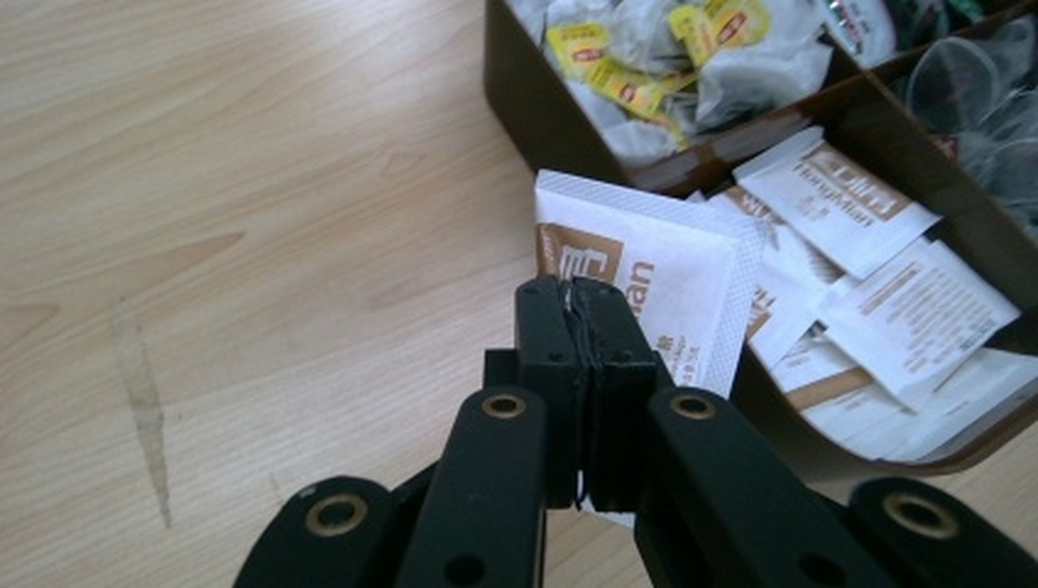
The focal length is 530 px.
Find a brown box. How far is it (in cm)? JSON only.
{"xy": [875, 131], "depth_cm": 22.1}
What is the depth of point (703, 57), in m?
0.22
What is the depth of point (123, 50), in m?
0.26
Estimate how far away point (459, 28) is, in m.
0.28
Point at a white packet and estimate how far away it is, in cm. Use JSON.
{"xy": [853, 214], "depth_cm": 21.1}
